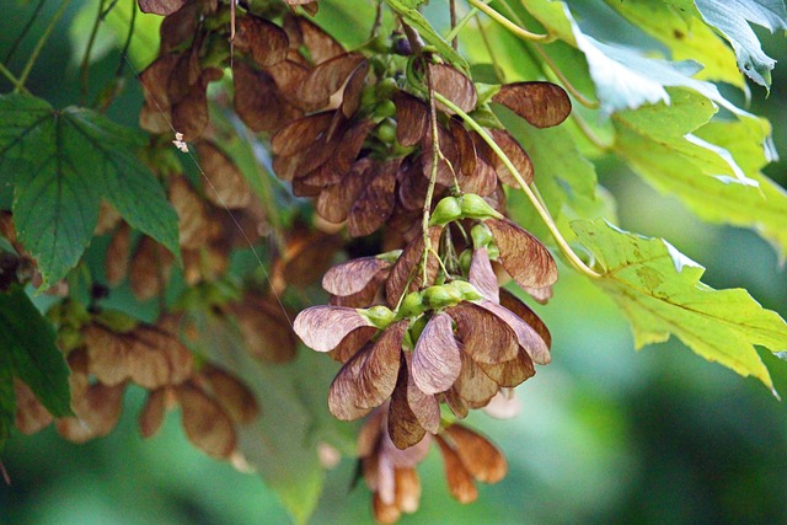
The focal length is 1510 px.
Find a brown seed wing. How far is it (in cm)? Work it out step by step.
Location: (412, 268)
Edge pixels: (389, 305), (442, 228)
Size in pixels = sqrt((442 - 389)**2 + (305 - 228)**2) = 93 px
Actual size ~ 2.6 cm
Depth = focal length * actual size / size in pixels = 1510 * 2.6 / 93 = 42.2 cm
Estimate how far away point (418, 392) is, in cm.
39.2
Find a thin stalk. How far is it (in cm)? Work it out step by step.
Location: (525, 188)
Edge pixels: (437, 92), (592, 277)
Size in pixels = sqrt((592 - 437)**2 + (277 - 92)**2) = 241 px
Actual size ~ 7.0 cm
Depth = focal length * actual size / size in pixels = 1510 * 7.0 / 241 = 43.9 cm
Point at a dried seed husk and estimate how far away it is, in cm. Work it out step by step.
Location: (368, 375)
Edge pixels: (336, 416), (408, 321)
Size in pixels = sqrt((408 - 336)**2 + (416 - 321)**2) = 119 px
Actual size ~ 3.1 cm
Depth = focal length * actual size / size in pixels = 1510 * 3.1 / 119 = 39.3 cm
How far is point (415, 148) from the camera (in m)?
0.442
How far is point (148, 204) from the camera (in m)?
0.482
